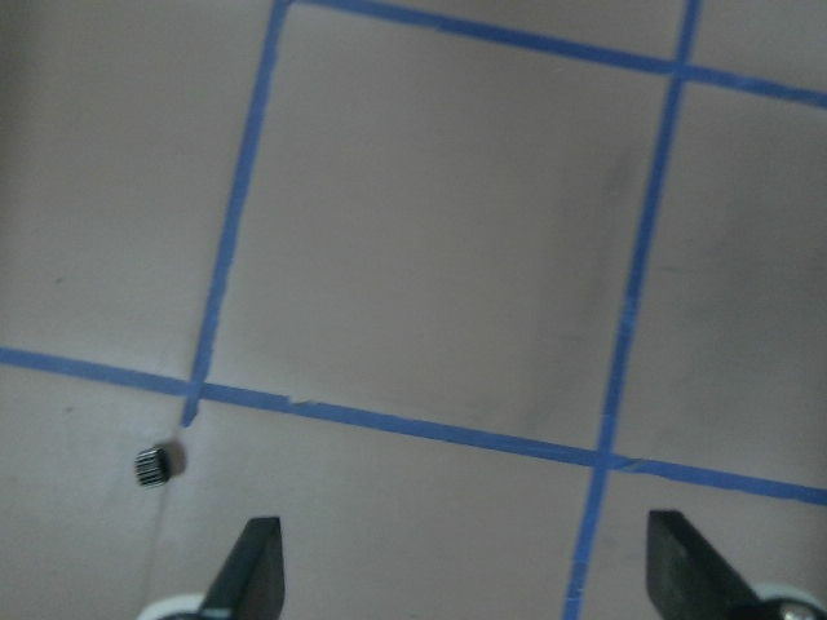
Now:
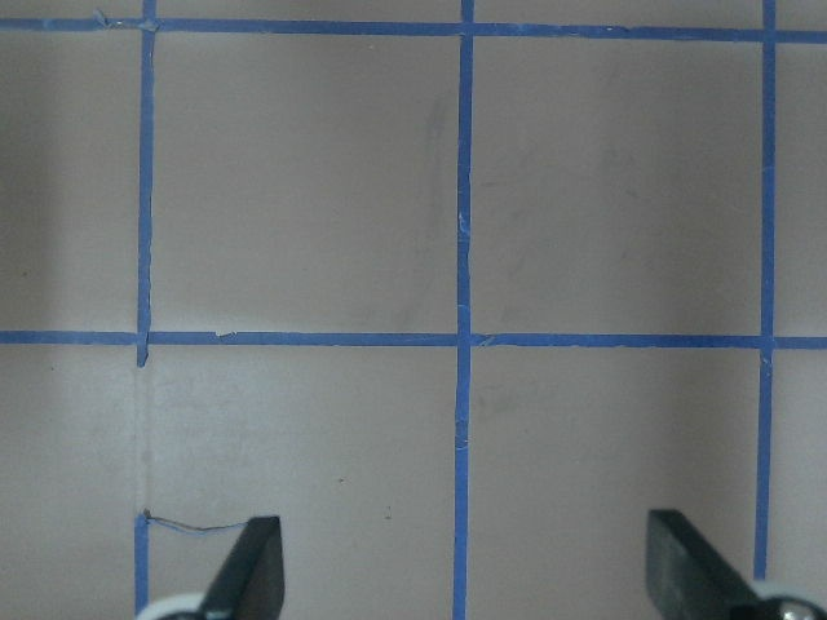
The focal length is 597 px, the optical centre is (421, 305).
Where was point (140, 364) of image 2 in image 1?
[184, 423]
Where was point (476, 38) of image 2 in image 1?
[686, 83]
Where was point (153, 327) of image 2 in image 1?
[211, 378]
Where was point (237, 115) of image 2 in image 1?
[367, 125]
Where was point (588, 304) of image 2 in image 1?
[764, 441]
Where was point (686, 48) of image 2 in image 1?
out of view
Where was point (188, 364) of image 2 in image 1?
[246, 433]
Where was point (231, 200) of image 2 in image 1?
[341, 233]
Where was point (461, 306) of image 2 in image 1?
[607, 418]
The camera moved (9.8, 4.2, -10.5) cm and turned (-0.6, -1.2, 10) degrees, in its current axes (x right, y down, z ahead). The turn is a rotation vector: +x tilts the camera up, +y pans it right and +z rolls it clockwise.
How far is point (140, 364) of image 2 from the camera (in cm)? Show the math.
Same point in image 1: (184, 423)
Lens distortion: small
With the camera's turn undone = (184, 423) rotated by (0.6, 1.2, -10) degrees = (222, 454)
Parallax in y = 454 − 364 = 90 px
Pixels from centre = 454 − 305 = 149 px
Depth = (focal length × move down − pixels from centre × move ahead) / parallax = (597 × 4.2 − 149 × (-10.5)) / 90 = (2507.4 − (-1564.5)) / 90 = 4071.9 / 90 = 45.2 cm
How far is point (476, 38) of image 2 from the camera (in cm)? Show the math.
Same point in image 1: (686, 83)
Lens distortion: small
With the camera's turn undone = (686, 83) rotated by (0.6, 1.2, -10) degrees = (658, 29)
Parallax in x = 658 − 476 = 182 px
Pixels from centre = 658 − 421 = 237 px
Depth = (focal length × move right − pixels from centre × move ahead) / parallax = (597 × 9.8 − 237 × (-10.5)) / 182 = (5850.6 − (-2488.5)) / 182 = 8339.1 / 182 = 45.8 cm
